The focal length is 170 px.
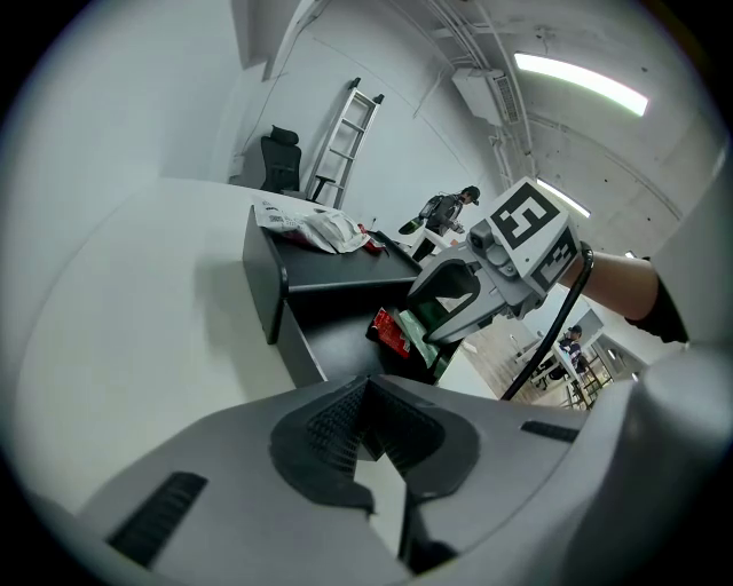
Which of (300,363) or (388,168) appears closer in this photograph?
(300,363)

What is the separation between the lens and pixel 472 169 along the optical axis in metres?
2.96

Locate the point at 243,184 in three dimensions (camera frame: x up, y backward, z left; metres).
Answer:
(1.174, -1.471, 1.358)

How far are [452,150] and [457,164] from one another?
1.103 ft

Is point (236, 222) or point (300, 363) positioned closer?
point (300, 363)

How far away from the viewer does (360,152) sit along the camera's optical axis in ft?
6.39

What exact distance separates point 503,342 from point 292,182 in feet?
14.63

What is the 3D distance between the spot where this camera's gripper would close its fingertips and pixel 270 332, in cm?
10.4

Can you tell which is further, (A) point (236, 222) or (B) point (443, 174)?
(B) point (443, 174)

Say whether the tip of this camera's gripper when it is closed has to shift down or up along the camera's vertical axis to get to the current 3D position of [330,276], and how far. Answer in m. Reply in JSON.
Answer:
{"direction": "up", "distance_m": 0.068}

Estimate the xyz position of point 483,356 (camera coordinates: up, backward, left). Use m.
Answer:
(-0.978, -2.227, -1.749)

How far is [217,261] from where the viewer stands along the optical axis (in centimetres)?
19.1

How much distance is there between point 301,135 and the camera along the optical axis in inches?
59.15

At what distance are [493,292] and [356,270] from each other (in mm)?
148

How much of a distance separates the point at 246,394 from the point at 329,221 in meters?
0.21

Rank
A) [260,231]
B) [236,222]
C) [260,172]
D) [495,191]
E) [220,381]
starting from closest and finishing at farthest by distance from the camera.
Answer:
1. [220,381]
2. [260,231]
3. [236,222]
4. [260,172]
5. [495,191]

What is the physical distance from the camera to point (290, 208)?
441 mm

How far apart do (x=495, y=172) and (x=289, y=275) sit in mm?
5512

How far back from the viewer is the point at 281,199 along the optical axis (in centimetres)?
46.5

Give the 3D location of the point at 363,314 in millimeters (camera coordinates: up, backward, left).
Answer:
(-32, -244, 6)

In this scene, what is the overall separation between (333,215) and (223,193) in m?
0.37

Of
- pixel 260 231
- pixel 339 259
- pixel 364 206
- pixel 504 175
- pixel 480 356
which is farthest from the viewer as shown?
pixel 504 175

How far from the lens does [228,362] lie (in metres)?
0.12

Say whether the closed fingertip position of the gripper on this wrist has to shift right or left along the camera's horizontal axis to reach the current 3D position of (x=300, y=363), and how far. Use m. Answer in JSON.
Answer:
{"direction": "left", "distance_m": 0.059}

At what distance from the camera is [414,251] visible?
2097 millimetres

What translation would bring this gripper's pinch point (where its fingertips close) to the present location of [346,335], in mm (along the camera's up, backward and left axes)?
(0, -94, 34)

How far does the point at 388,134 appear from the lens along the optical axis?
1900 millimetres
